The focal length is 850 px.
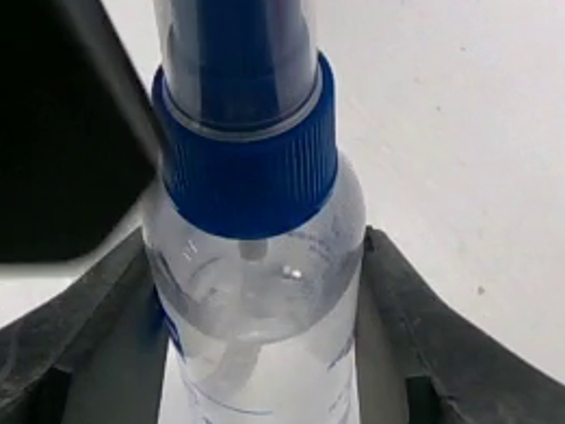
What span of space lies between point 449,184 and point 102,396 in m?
0.26

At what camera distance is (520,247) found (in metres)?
0.33

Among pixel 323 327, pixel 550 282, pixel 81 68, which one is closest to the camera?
pixel 81 68

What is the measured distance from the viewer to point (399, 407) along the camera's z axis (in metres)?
0.08

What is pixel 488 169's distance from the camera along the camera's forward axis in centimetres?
33.8

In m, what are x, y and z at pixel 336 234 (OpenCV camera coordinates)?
(0.008, 0.003, 0.119)

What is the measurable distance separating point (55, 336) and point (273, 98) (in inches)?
1.40

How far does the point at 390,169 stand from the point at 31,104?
11.57 inches

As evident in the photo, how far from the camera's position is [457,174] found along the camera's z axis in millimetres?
338

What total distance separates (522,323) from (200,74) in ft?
0.83

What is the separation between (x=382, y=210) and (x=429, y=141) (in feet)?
0.12

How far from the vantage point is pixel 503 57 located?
35.6cm

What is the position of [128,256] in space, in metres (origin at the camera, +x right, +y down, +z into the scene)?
(-0.023, 0.006, 0.128)

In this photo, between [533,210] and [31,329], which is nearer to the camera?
[31,329]

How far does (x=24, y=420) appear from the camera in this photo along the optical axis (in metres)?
0.07

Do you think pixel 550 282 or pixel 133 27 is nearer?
pixel 550 282

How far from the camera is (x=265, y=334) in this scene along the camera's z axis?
125 millimetres

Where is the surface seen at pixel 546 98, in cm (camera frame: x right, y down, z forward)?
(10.9, -4.7, 34.8)

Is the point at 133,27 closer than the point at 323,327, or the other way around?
the point at 323,327

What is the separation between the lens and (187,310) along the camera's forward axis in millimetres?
125

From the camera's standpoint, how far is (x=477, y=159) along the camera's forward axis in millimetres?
340

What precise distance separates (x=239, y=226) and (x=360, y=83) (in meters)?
0.26

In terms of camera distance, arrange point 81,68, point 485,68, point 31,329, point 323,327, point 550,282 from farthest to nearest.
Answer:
point 485,68 > point 550,282 > point 323,327 > point 31,329 > point 81,68
